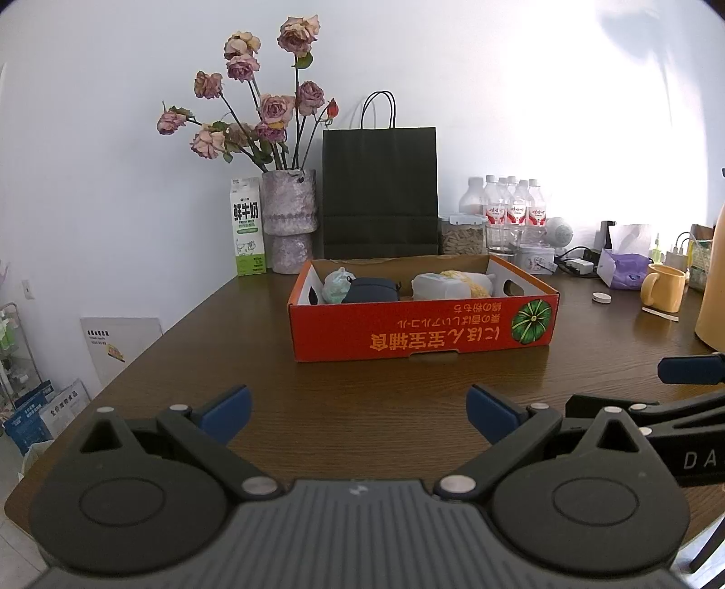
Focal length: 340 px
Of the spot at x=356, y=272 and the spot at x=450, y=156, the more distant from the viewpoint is the spot at x=450, y=156.
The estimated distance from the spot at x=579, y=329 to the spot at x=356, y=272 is 38 centimetres.
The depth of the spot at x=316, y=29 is 46 centimetres.
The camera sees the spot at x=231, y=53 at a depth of 50 centimetres.
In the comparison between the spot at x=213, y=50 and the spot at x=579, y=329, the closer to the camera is the spot at x=579, y=329.
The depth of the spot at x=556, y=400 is 29 centimetres.
